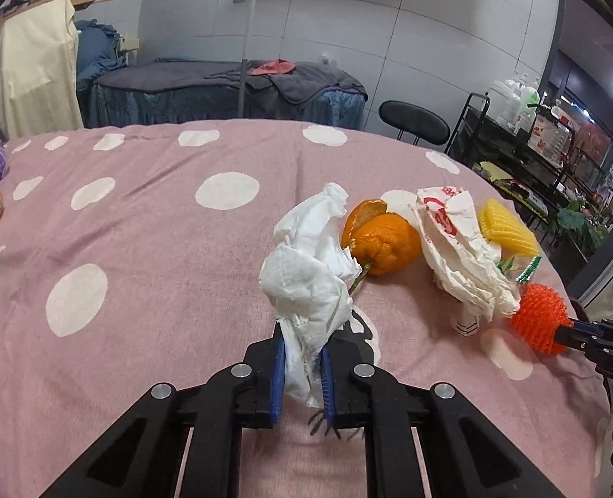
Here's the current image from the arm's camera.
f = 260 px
Seen from the camera, the point at (326,168) lies at a depth of 12.2 inches.
Seen from the camera, the point at (257,130) lies at a depth of 15.0 inches.
Seen from the camera, the point at (365,337) lies at a depth of 6.0 inches.
Seen from the camera, the point at (471,75) lies at a depth of 32.4 inches.
Seen from the camera, the point at (288,365) lies at a depth of 3.6 inches.
Seen from the camera, the point at (148,172) lies at a depth of 11.2 inches.
